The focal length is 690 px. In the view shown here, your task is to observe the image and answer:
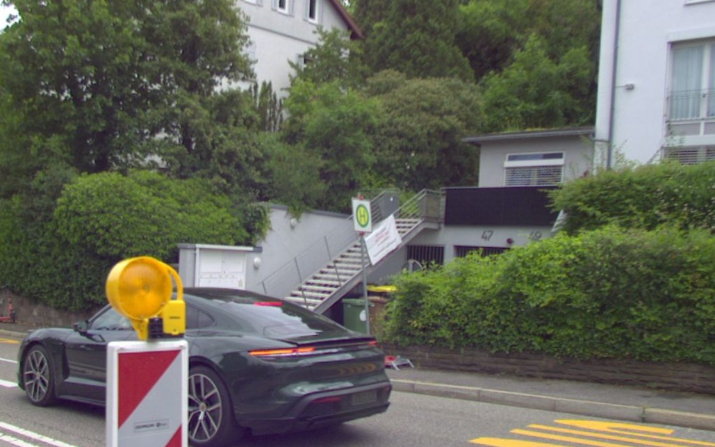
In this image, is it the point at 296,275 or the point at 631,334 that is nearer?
the point at 631,334

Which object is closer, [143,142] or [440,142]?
[143,142]

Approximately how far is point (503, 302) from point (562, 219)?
873 centimetres

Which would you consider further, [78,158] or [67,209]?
[78,158]

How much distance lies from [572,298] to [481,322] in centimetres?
142

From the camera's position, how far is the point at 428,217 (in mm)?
22215

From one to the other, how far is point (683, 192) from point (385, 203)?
30.6 ft

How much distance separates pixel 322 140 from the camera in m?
24.6

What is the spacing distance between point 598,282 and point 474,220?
11.6 meters

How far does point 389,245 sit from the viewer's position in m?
20.5

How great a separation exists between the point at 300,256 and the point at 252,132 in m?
4.52

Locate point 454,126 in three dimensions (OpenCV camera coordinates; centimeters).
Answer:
(340, -345, 2662)

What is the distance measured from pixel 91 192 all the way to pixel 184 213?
103 inches

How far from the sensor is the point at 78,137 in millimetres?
20739

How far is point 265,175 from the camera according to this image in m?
22.6

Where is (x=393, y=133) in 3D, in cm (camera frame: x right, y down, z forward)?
(116, -304, 2520)

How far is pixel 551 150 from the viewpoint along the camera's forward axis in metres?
23.2

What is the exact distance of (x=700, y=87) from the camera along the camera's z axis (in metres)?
21.6

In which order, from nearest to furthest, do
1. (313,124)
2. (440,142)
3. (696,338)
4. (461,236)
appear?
(696,338) → (461,236) → (313,124) → (440,142)

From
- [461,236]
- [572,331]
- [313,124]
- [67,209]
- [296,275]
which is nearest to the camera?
[572,331]

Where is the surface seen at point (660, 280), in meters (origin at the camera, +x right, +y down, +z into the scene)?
(4.02, 0.77, 10.23)

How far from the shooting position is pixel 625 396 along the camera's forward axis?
933 centimetres

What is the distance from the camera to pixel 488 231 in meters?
22.0
